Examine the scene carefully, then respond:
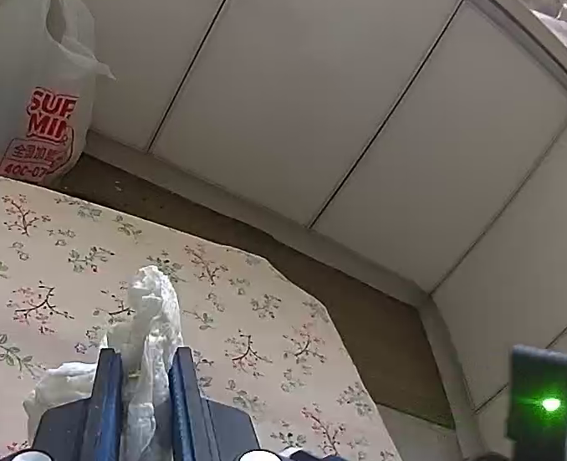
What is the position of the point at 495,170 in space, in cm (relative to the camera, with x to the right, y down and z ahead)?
(51.7, -14.1, 115.9)

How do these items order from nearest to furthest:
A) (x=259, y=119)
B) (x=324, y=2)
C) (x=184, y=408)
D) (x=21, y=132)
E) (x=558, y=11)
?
(x=184, y=408)
(x=21, y=132)
(x=324, y=2)
(x=259, y=119)
(x=558, y=11)

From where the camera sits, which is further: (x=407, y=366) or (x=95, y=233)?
(x=407, y=366)

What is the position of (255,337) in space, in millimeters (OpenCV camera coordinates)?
(-27, 110, 526)

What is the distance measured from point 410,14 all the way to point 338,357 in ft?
2.30

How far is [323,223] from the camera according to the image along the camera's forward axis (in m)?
1.21

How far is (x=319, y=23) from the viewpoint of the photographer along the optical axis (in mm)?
942

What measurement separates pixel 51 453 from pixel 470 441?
3.759ft

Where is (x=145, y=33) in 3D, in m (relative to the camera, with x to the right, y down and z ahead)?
(-0.249, -0.381, 0.911)

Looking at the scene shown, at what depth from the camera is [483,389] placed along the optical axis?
1.04m

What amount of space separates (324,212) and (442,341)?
1.519 feet

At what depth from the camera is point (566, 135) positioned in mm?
1096

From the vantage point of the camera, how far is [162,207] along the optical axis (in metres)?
1.09

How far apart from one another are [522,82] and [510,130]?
0.383 feet

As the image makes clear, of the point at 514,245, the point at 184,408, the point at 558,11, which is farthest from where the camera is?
the point at 558,11

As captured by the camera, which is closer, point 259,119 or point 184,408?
point 184,408

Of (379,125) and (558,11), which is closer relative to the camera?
(379,125)

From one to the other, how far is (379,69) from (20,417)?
91.6cm

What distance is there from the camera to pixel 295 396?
0.49 metres

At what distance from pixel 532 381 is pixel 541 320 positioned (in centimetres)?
92.0

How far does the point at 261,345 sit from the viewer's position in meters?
0.52

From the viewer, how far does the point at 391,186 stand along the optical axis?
116.4 cm

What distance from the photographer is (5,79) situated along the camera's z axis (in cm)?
70.9
